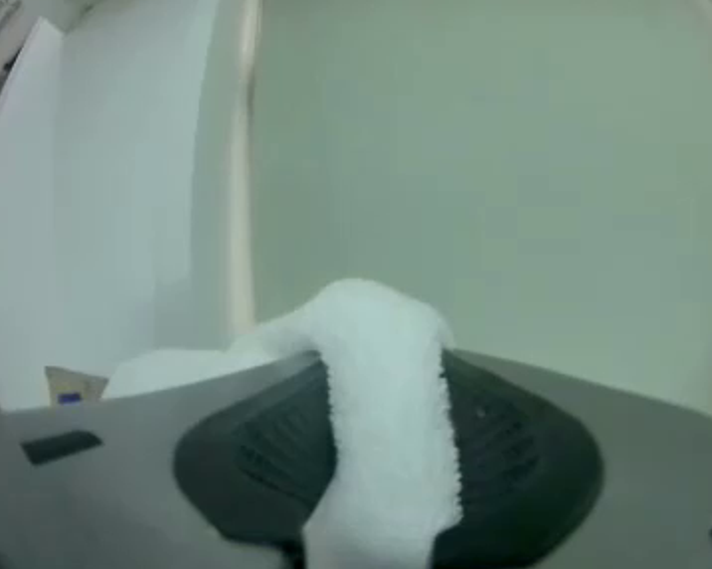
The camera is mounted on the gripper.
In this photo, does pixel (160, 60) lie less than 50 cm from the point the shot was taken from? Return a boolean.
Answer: false
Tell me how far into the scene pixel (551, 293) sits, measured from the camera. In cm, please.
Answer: 55.3 cm
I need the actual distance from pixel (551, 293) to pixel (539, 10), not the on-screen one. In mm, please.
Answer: 789 mm
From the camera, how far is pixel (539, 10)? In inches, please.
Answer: 20.1 in
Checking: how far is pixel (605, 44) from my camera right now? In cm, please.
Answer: 46.9 cm
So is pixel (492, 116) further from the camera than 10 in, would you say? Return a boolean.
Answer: true
